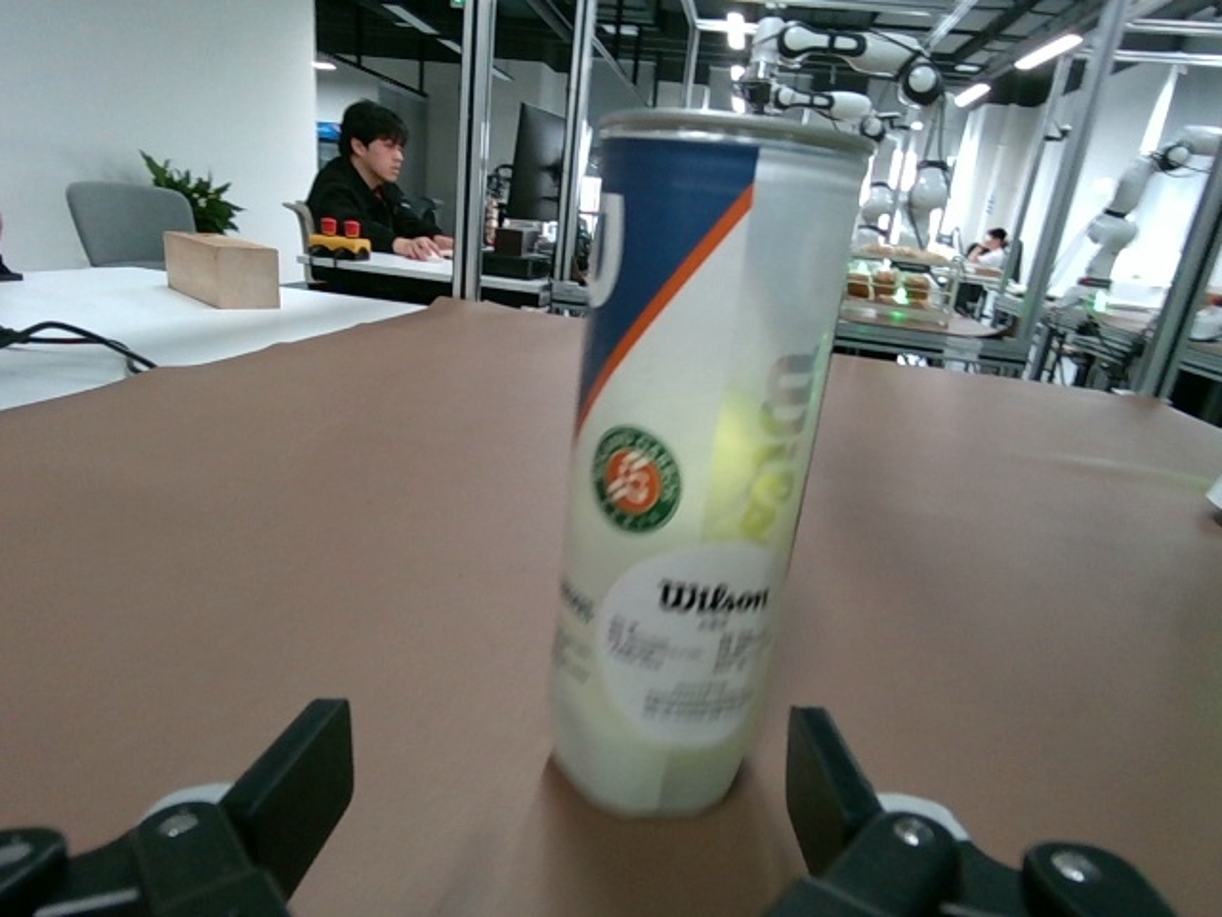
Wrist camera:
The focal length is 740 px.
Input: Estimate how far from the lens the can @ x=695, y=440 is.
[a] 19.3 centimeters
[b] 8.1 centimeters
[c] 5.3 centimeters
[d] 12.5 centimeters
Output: [a] 19.3 centimeters
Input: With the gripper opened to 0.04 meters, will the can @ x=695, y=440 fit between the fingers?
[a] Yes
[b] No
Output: [b] No
